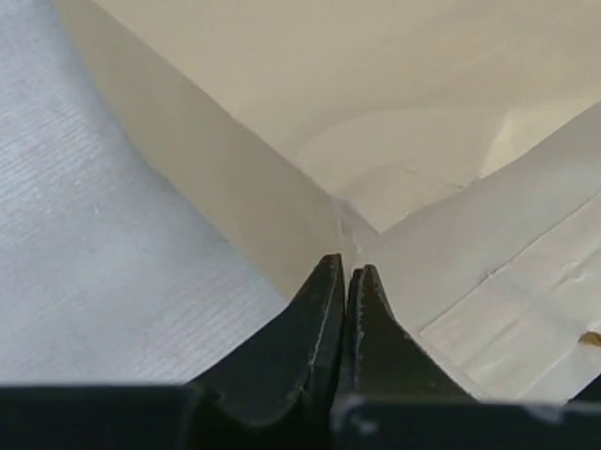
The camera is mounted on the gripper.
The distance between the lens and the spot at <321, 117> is 17.1 centimeters.
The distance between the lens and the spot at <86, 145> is 36.6 centimeters.
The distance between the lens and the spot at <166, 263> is 38.0 centimeters.
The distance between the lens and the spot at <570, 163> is 29.6 centimeters.
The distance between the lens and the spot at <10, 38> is 35.4 centimeters.
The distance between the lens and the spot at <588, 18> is 17.4 centimeters.
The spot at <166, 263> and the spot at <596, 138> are 24.2 centimeters apart.
